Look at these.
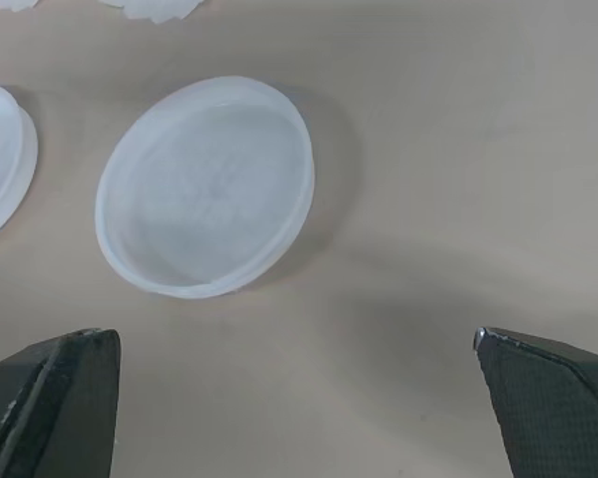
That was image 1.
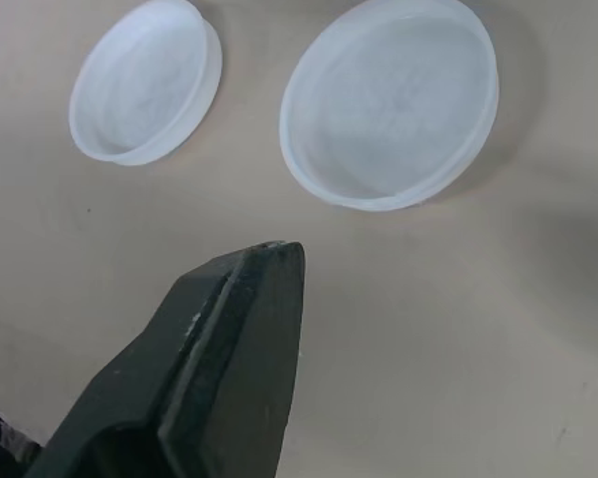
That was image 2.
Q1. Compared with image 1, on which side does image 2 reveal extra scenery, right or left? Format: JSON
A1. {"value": "left"}

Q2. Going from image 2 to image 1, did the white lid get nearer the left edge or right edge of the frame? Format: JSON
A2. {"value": "left edge"}

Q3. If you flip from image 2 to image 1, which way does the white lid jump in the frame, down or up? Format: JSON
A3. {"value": "down"}

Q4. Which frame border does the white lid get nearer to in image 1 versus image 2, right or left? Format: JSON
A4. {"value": "left"}

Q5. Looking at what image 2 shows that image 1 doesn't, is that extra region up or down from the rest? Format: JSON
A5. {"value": "down"}

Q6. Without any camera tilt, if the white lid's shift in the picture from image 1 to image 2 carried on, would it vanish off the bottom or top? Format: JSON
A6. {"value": "top"}

